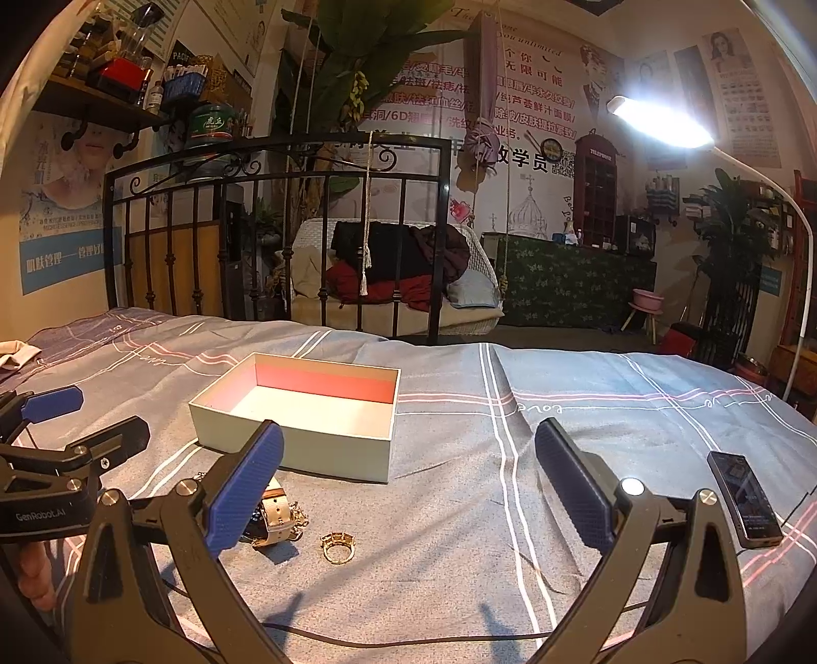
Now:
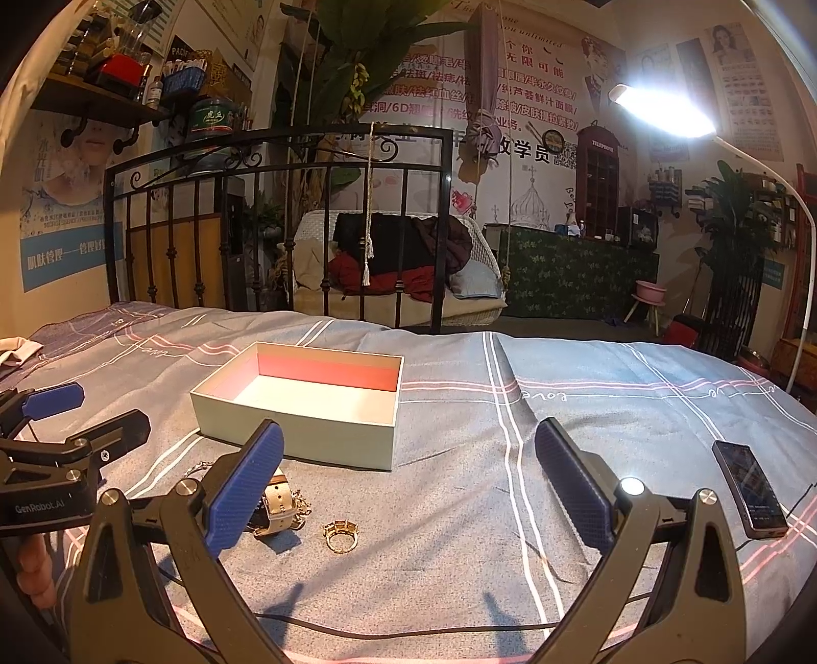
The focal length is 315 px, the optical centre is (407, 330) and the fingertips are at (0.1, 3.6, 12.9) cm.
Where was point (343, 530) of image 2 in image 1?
[339, 541]
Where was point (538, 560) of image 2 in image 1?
[532, 571]
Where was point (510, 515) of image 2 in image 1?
[504, 527]
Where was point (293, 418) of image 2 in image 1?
[290, 430]
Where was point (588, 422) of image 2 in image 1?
[583, 434]
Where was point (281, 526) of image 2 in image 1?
[279, 538]
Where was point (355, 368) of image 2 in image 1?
[351, 379]
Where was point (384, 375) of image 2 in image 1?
[380, 387]
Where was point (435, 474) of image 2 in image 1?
[431, 487]
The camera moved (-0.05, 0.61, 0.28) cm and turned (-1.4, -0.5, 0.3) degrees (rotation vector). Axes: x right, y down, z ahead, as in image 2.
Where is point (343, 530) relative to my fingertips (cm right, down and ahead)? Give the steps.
In image 1: (339, 541)
Lens distortion: too large to triangulate
Depth by eye ~ 18.0 cm
Right of the camera ~ -4.4 cm
Down from the camera ~ 13.6 cm
Offset = (right, down, depth) - fingertips = (-4.4, 13.6, 18.0) - (0.1, 3.6, 12.9) = (-4.5, 10.0, 5.1) cm
Would closing now pinch that exact spot? no
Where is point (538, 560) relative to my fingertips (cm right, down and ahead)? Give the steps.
In image 1: (532, 571)
Lens distortion: too large to triangulate
Depth by eye ~ 15.4 cm
Right of the camera ~ 8.7 cm
Down from the camera ~ 15.3 cm
Offset = (right, down, depth) - fingertips = (8.7, 15.3, 15.4) - (0.1, 3.6, 12.9) = (8.6, 11.7, 2.5) cm
Would closing now pinch that exact spot? no
